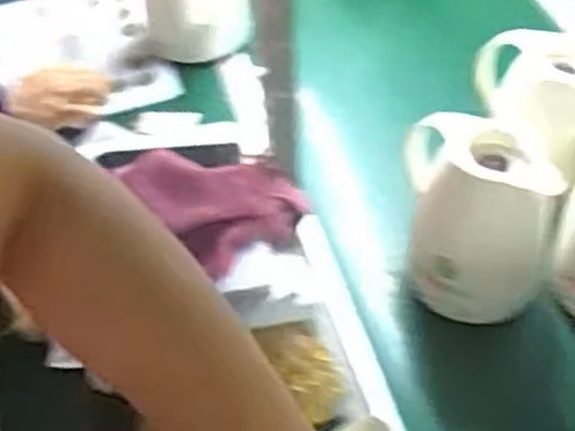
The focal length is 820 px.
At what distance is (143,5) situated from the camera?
1.339 meters

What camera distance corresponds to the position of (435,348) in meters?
0.902

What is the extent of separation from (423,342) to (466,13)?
608mm

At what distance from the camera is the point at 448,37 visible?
1307 mm

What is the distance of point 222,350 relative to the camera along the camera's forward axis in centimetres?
38.6

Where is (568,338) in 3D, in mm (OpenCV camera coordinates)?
(302, 132, 855)

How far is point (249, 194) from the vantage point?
0.802 m

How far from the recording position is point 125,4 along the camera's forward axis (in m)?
1.342

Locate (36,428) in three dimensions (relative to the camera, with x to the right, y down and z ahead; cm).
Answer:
(-25.7, 22.2, 92.3)

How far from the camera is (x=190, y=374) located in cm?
38.9

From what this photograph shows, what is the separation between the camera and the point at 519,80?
93.1 centimetres

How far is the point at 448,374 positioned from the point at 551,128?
29.8cm

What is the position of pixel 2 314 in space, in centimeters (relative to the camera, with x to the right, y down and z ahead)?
(-26.5, 9.3, 83.4)

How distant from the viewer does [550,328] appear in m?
0.857
